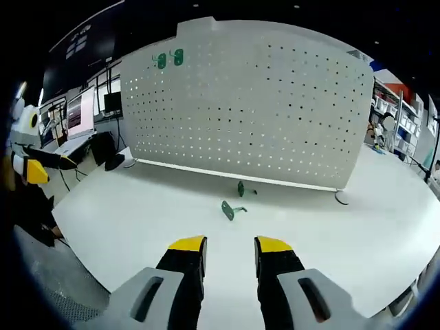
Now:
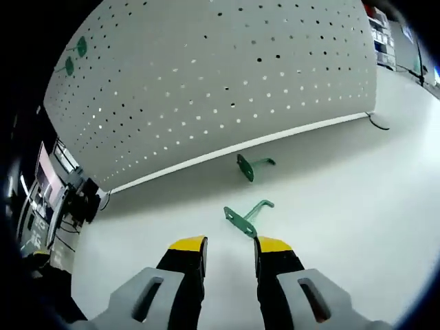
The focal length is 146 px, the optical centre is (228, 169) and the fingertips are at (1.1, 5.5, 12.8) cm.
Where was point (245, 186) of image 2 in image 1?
[234, 197]
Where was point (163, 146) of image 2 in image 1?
[191, 154]
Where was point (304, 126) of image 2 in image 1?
[287, 182]
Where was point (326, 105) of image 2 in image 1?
[303, 175]
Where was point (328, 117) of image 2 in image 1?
[306, 183]
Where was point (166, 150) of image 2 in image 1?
[192, 157]
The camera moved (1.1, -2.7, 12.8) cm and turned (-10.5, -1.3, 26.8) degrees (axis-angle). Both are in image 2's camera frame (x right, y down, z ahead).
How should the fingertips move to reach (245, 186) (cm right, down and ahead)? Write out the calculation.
In image 1: (234, 197)
Lens distortion: too large to triangulate
Depth ≈ 18.0 cm
Right of the camera = (x − centre x) × depth / focal length = (245 − 228) × 18.0 / 146 = 2.1 cm
Down from the camera = (y − centre y) × depth / focal length = (186 − 169) × 18.0 / 146 = 2.1 cm
Offset = (right, down, depth) − fingertips = (2.1, 2.1, 18.0) − (1.1, 5.5, 12.8) = (1.0, -3.4, 5.2) cm
Between the fingers? no
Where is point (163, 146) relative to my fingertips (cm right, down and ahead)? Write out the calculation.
In image 1: (191, 154)
Lens distortion: too large to triangulate
Depth ≈ 22.5 cm
Right of the camera ≈ -11.0 cm
Down from the camera ≈ -3.8 cm
Offset = (right, down, depth) − fingertips = (-11.0, -3.8, 22.5) − (1.1, 5.5, 12.8) = (-12.1, -9.3, 9.7) cm
Between the fingers? no
